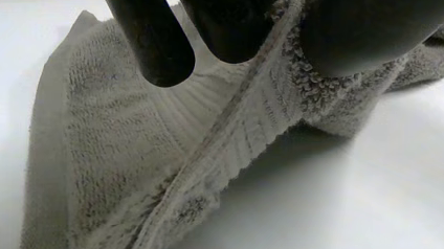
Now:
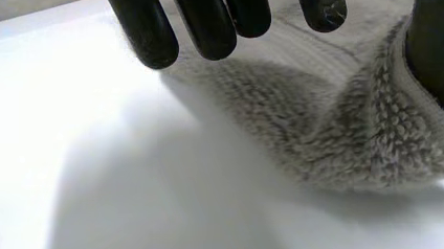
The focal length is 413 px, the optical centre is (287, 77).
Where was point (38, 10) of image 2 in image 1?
out of view
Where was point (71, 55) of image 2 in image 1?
out of view
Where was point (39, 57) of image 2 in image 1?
out of view
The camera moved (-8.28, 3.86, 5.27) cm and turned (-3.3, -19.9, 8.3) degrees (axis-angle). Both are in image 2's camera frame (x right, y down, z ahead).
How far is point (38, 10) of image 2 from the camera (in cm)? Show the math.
Match in image 1: out of view, so can't triangulate
Depth ≈ 57.7 cm
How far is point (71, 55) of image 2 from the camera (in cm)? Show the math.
Match in image 1: out of view, so can't triangulate
Depth ≈ 41.6 cm
